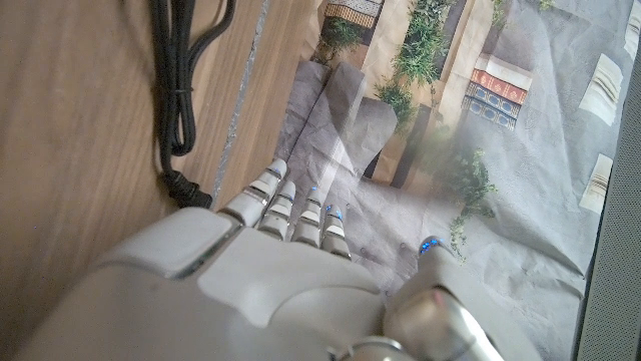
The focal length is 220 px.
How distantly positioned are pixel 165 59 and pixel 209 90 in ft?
0.230

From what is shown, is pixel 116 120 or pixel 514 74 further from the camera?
pixel 514 74

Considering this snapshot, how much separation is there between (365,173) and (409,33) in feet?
1.075

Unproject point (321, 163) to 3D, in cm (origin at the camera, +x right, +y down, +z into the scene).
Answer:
(-0.8, -5.5, 54.4)

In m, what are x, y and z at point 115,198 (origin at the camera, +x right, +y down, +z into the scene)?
(-0.121, 0.005, 0.130)

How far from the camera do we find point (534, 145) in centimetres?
55.4

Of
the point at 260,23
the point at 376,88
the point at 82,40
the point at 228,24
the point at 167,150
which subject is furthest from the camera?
the point at 376,88

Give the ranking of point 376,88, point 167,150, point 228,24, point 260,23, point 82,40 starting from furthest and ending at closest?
1. point 376,88
2. point 260,23
3. point 228,24
4. point 167,150
5. point 82,40

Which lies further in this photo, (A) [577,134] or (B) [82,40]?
(A) [577,134]

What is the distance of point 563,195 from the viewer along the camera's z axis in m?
0.561

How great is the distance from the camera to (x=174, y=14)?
11.9 centimetres

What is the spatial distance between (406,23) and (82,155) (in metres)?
0.640

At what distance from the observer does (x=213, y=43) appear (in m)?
0.184

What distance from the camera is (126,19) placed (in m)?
0.109

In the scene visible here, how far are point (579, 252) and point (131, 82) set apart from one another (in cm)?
88.2

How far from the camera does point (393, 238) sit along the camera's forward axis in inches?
21.51

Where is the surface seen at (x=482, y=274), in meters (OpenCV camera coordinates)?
(0.394, 0.198, 0.561)

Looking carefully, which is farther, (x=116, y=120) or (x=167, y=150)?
(x=167, y=150)

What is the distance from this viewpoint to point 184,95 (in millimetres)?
139

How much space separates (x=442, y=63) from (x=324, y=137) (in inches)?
13.07

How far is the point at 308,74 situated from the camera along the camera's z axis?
54.2cm

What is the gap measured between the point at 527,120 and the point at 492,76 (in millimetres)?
133

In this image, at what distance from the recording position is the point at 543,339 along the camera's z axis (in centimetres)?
54.9
